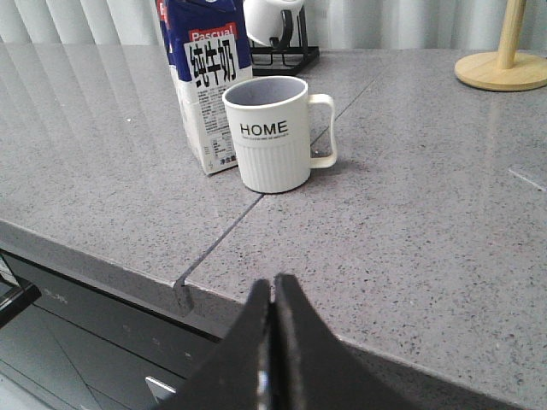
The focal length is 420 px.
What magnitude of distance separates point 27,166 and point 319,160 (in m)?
0.398

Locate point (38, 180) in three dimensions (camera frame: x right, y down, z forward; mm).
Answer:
(-289, -18, 528)

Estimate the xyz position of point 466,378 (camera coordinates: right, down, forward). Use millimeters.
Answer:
(112, 105, 243)

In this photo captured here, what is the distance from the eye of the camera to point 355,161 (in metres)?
0.461

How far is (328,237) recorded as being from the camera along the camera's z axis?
1.186 feet

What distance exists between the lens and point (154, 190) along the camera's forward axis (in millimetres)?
469

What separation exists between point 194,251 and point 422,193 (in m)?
0.216

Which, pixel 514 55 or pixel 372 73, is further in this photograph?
pixel 372 73

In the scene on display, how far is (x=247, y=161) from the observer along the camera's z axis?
410 millimetres

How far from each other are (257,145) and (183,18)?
5.18 inches

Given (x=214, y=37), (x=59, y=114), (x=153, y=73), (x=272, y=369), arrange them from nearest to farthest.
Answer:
1. (x=272, y=369)
2. (x=214, y=37)
3. (x=59, y=114)
4. (x=153, y=73)

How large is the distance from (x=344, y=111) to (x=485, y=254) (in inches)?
11.94

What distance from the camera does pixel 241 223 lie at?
0.395m

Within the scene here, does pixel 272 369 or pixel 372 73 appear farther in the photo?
pixel 372 73

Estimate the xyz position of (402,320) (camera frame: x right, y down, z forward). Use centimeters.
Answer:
(8.7, 8.3, 28.1)

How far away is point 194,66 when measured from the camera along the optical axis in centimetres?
40.6

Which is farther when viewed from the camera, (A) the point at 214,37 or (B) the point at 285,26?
(B) the point at 285,26

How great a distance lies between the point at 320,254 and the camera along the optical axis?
34.4 centimetres

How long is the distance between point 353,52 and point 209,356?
78.0 cm

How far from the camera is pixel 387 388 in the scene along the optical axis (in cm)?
6.5

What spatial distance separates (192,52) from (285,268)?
22.1cm

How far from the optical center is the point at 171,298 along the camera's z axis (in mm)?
351

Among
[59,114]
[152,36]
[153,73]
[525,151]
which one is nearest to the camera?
[525,151]
